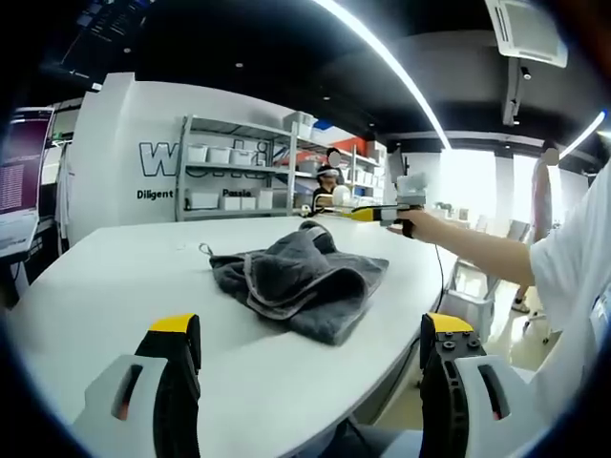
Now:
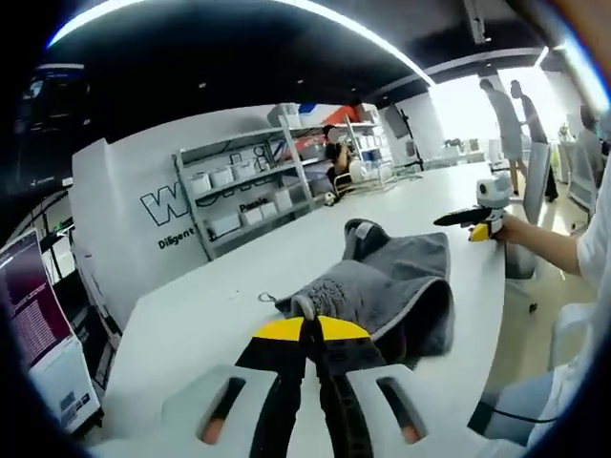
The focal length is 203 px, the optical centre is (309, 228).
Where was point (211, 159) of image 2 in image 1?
[216, 136]
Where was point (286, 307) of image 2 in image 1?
[219, 263]
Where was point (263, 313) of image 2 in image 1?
[195, 266]
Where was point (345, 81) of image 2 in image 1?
[367, 114]
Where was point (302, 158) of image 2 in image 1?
[297, 169]
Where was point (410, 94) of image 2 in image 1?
[423, 150]
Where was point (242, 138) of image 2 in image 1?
[252, 129]
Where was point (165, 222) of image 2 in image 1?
[151, 175]
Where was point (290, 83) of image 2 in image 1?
[316, 96]
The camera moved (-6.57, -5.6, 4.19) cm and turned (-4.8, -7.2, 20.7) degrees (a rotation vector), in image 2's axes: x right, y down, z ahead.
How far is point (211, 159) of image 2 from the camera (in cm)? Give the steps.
Match in image 1: (216, 136)
Lens distortion: too large to triangulate
Depth by eye ≈ 256.5 cm
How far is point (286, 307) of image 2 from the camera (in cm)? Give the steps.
Match in image 1: (219, 263)
Lens distortion: too large to triangulate
Depth by eye ≈ 37.7 cm
